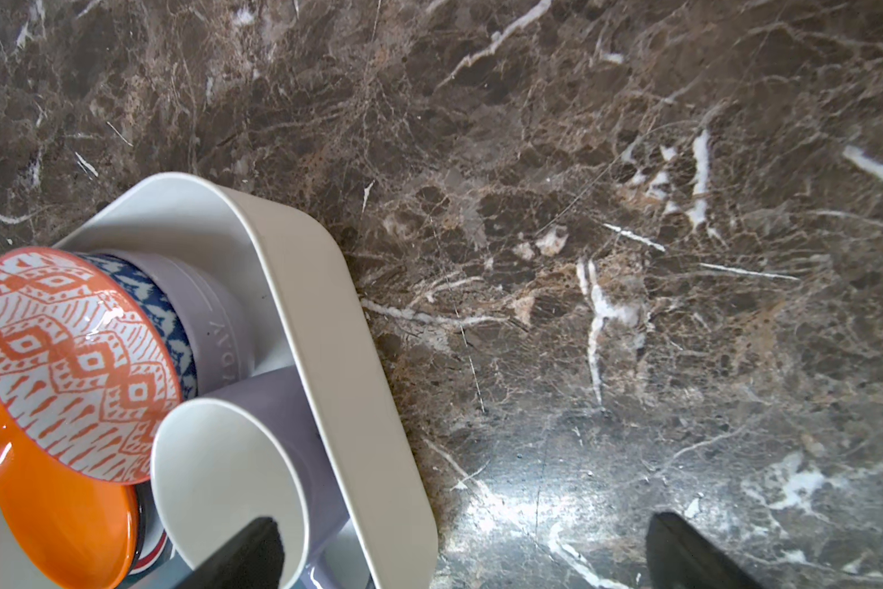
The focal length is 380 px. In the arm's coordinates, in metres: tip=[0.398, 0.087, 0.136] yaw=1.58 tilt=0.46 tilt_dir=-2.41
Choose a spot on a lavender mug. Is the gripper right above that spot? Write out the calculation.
Lavender mug: pixel (219, 481)
Where the gripper would land: (529, 387)
Offset right in the image ≈ -0.134 m
Offset up in the image ≈ -0.033 m
Image right, in the arm's axes = (cos(yaw), sin(yaw)) = (cos(1.58), sin(1.58)) = (-0.009, 1.000)
Image up, in the arm's axes = (-sin(yaw), cos(yaw)) = (-1.000, -0.009)
Move = offset right · image right + offset up · image up = -0.134 · (-0.009, 1.000) + (-0.033) · (-1.000, -0.009) = (0.034, -0.134) m
Target = tip + move = (0.398, 0.087) + (0.034, -0.134) = (0.432, -0.047) m
Distance to move = √(0.034² + (-0.134)²) = 0.138 m
Lined up (within 0.02 m)? 0.138 ≥ 0.02, so no
